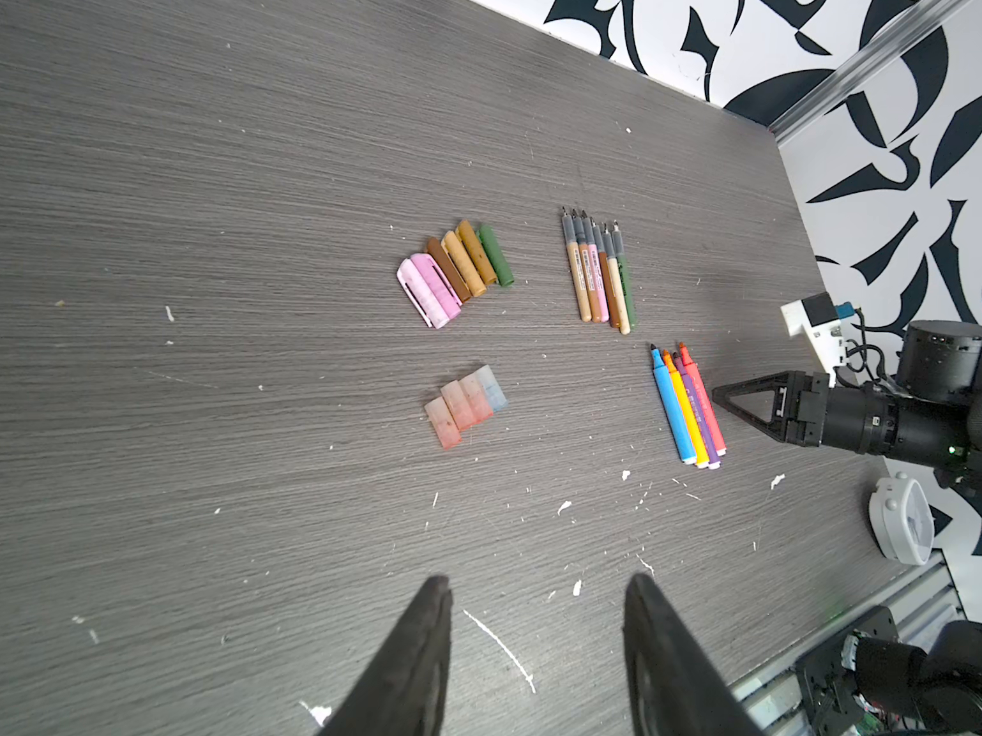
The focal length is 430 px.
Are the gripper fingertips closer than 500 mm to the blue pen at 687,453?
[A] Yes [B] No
[A]
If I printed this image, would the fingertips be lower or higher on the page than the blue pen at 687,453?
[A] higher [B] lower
[B]
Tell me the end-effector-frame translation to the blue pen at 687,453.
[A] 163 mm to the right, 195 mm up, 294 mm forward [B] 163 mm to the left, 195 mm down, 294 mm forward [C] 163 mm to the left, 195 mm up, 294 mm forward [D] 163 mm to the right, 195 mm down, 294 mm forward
[D]
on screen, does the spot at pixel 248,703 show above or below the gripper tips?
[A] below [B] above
[A]
